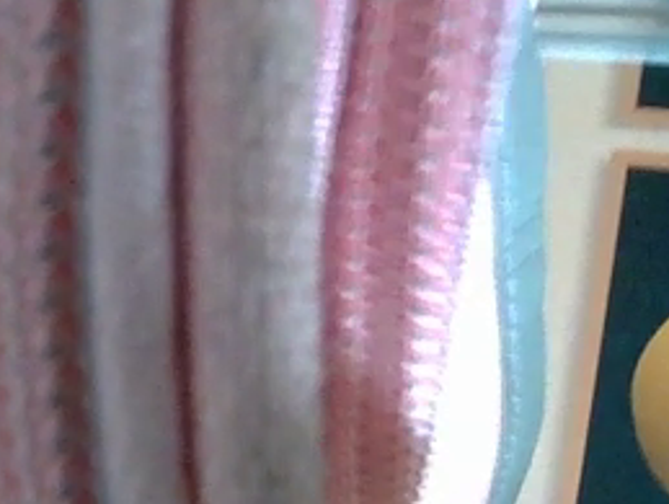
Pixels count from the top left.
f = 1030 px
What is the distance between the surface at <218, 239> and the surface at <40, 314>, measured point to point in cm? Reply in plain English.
Just about 1.1 centimetres.

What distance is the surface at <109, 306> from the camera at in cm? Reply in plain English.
It's roughly 5.9 centimetres from the lens.

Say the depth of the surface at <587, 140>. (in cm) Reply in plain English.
I'd estimate 76.9 centimetres.

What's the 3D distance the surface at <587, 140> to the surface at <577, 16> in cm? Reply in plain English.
Close to 8.9 centimetres.

